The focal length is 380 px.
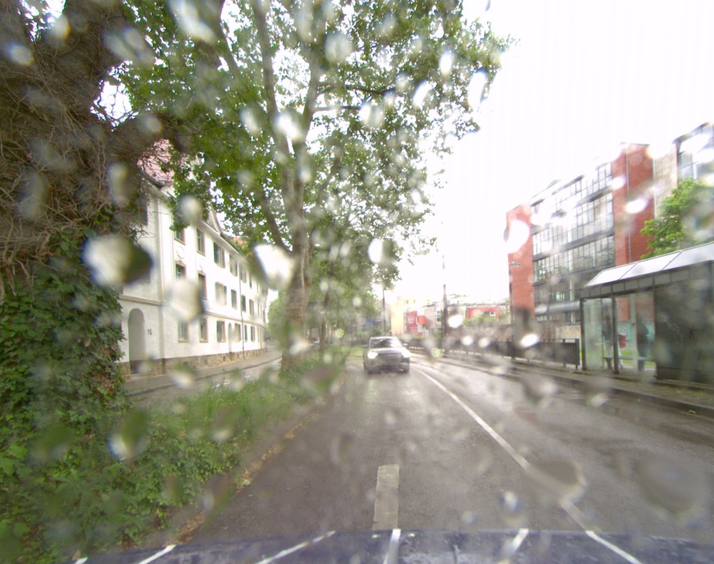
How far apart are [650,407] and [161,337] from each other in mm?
21595

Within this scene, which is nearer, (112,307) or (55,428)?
(55,428)

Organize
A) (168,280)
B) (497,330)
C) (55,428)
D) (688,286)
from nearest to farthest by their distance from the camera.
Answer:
1. (55,428)
2. (688,286)
3. (168,280)
4. (497,330)

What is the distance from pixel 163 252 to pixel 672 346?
22801 millimetres

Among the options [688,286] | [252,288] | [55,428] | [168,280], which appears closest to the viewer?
[55,428]

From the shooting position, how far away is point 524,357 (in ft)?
48.9

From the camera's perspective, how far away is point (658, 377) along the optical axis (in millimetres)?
7887

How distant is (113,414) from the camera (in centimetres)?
362

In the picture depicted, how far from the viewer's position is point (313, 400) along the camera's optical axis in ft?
29.0

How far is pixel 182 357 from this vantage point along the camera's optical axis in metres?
22.8

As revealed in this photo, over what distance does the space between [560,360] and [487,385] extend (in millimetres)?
3142

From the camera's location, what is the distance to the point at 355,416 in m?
7.70

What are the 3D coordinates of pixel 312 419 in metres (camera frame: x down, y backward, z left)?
(2.87, -7.68, 0.90)

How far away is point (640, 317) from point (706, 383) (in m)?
3.10

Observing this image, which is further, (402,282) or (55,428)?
(402,282)

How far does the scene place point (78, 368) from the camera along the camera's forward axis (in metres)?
3.37

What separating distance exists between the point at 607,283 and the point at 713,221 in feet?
66.1

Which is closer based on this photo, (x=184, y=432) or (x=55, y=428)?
(x=55, y=428)

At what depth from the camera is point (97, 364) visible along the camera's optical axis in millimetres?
3582

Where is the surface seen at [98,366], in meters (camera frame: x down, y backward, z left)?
(0.79, -3.61, 2.32)

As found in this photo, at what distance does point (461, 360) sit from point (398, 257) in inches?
315

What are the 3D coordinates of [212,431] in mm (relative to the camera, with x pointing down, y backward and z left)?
(2298, -5746, 2191)

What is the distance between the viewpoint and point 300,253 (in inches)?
436
